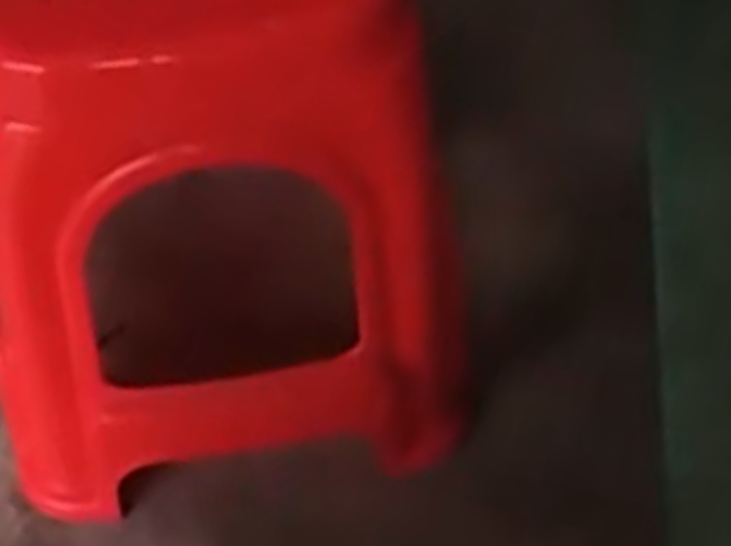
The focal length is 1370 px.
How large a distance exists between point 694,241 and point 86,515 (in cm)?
70.3

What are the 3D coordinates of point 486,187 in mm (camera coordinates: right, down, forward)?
(111, -79, 1311)

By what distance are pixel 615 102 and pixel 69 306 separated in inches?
18.32

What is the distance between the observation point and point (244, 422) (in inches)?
40.50

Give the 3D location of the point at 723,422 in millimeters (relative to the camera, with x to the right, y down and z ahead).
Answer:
(124, 53, 501)

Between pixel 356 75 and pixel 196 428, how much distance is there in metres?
0.34

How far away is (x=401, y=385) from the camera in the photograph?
99.7cm

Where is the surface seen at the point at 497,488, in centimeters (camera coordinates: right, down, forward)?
(10.6, 17.6, 113.7)

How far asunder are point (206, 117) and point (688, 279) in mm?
379

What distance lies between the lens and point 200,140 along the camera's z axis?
0.83 m

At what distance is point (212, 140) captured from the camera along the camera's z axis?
2.727 feet

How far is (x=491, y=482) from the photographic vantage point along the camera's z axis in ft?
3.75

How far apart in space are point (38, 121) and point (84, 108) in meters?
0.03

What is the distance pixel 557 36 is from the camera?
1.14 meters

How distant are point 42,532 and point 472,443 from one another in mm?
369

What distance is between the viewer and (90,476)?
1081mm

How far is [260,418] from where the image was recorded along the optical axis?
102.5 centimetres

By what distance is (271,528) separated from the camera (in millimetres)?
1095
